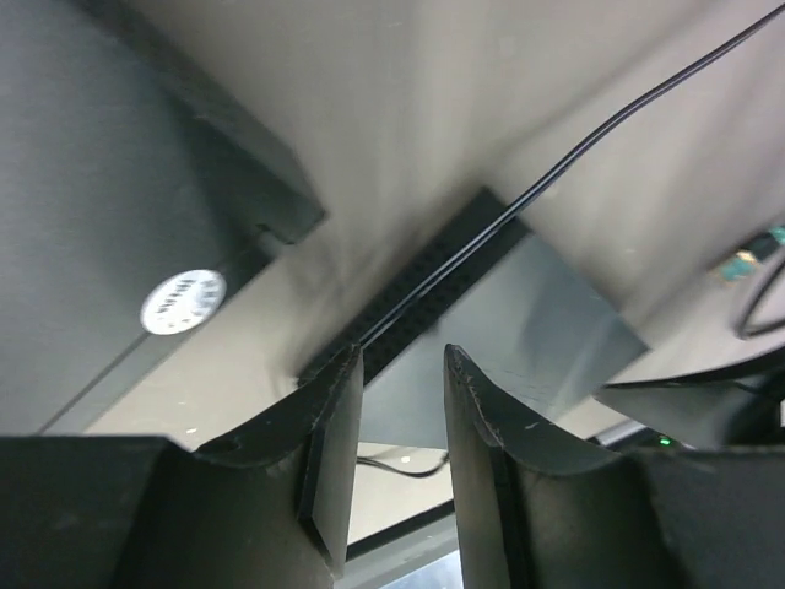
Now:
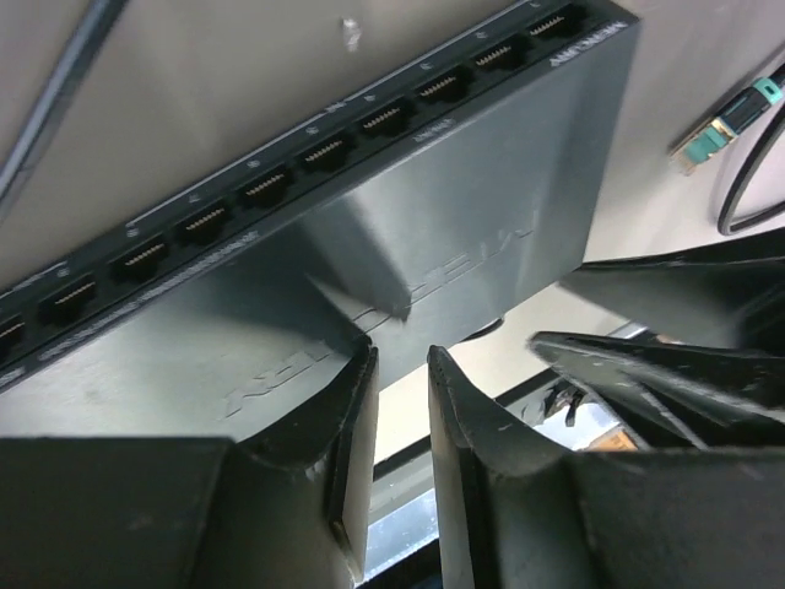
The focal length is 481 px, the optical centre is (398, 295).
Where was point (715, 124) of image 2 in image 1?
[742, 255]
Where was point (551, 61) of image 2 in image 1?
moved
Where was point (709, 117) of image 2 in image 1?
[737, 249]
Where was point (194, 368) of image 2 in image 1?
[413, 382]
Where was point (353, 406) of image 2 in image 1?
on the gripper
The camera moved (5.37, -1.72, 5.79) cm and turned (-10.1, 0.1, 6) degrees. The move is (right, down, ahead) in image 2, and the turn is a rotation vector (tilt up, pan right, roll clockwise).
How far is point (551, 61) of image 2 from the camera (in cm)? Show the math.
Match in image 1: it moved, so can't triangulate
Depth by eye: about 9.8 cm
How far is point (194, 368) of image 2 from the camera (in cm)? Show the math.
Match in image 1: (413, 382)
Lens distortion: small
With the camera's turn undone = (413, 382) rotated by (10.1, -0.1, -6) degrees = (416, 294)
Disparity in x = 416 - 194 = 222 px
Pixels from centre = 416 - 398 = 18 px
Depth = (focal length * move right - pixels from centre * move ahead) / disparity = (481 * 5.37 - 18 * 5.79) / 222 = (2582.97 - 104.22) / 222 = 2478.75 / 222 = 11.2 cm
